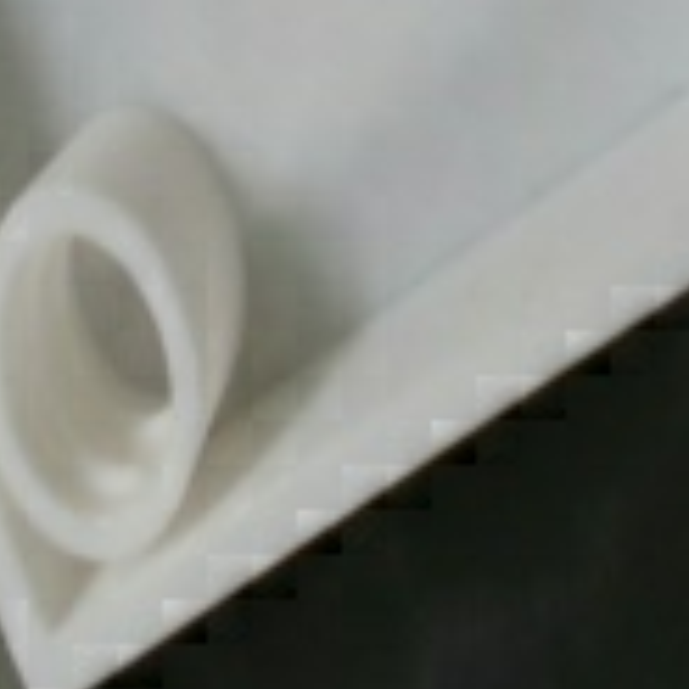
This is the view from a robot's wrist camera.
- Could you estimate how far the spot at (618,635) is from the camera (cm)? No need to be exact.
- About 15 centimeters
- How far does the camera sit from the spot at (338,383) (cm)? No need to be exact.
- About 14 centimeters
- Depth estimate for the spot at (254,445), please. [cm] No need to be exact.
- About 14 centimeters
